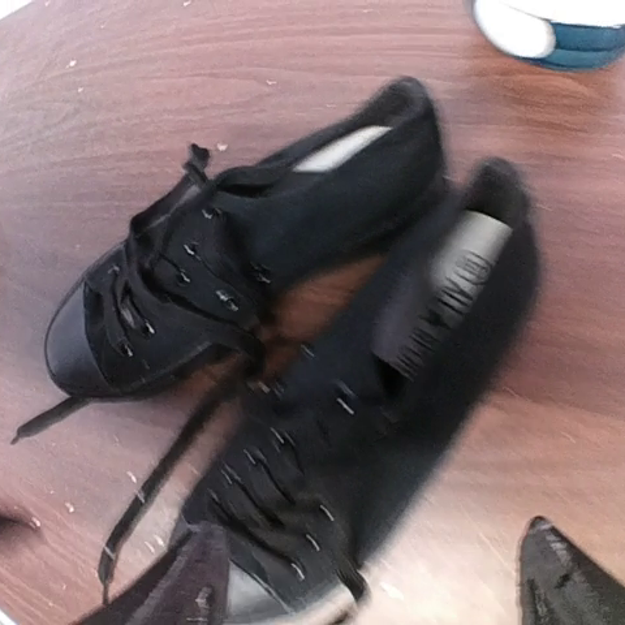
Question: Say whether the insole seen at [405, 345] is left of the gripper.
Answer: No.

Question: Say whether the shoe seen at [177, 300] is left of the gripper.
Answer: Yes.

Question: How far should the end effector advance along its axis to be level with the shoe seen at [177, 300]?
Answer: Around 11 cm.

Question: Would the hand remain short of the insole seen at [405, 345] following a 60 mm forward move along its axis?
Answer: Yes.

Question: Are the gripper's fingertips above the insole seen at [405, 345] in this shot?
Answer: No.

